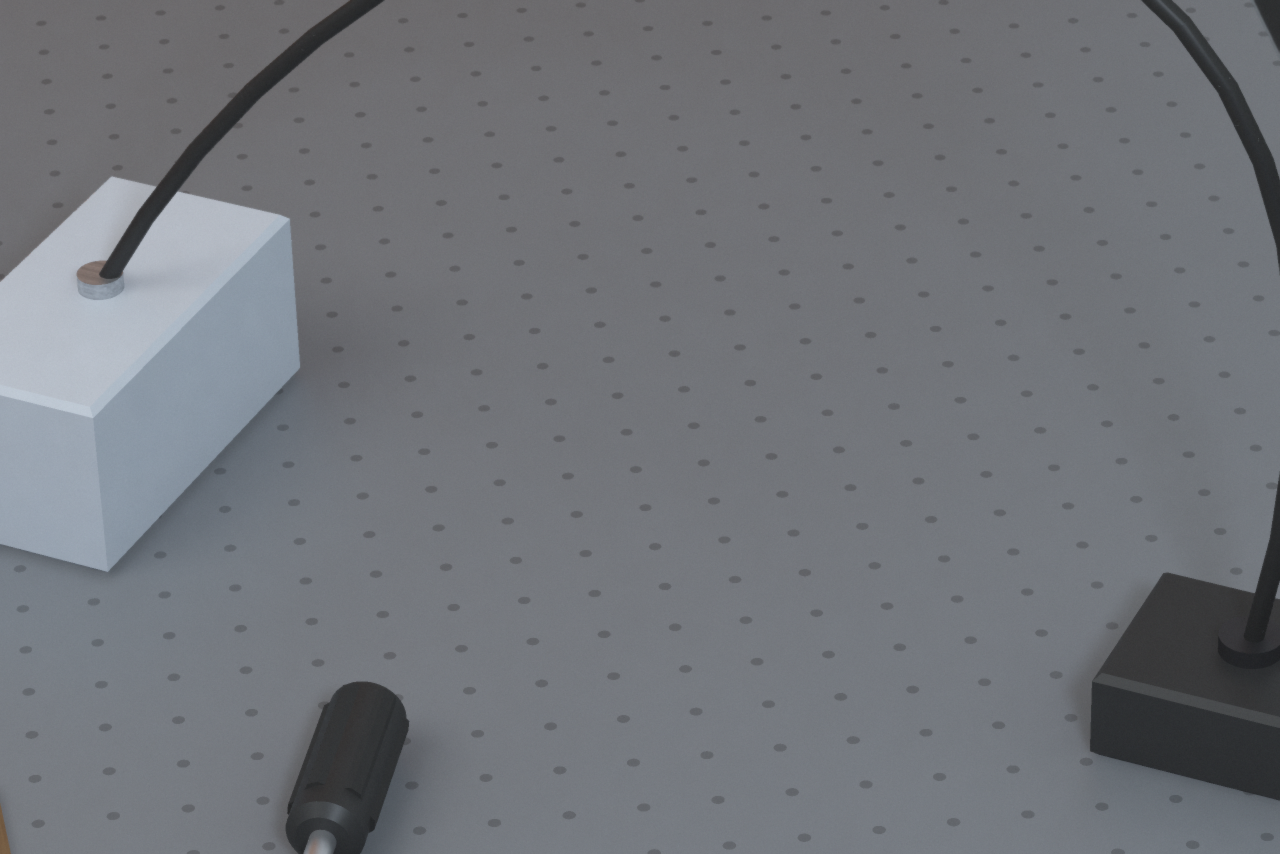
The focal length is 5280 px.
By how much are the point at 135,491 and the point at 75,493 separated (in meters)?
0.022

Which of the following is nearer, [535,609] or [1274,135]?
[535,609]

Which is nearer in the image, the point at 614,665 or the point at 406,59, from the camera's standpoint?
the point at 614,665

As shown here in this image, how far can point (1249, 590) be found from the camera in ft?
4.793

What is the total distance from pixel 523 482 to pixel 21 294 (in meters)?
0.153

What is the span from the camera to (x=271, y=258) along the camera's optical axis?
153.0 cm

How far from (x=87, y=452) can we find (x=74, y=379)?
21 mm

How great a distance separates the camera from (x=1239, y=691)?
1377mm

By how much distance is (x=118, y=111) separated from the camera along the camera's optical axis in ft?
5.567

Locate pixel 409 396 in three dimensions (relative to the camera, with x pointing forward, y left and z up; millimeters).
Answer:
(1553, 68, 9)

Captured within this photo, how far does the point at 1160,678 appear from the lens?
138.2 centimetres

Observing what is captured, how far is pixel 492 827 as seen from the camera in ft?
4.527

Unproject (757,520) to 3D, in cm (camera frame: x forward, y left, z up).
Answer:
(149.5, -3.3, -2.6)

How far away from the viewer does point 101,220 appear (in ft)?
5.030

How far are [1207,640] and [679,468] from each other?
19.0 cm

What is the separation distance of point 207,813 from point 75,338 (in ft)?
0.534

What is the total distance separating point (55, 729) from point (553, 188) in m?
0.307

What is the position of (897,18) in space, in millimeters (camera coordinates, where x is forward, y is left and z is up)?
(1736, -85, 134)

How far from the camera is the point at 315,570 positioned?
1.480 metres

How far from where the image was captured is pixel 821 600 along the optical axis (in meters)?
1.462
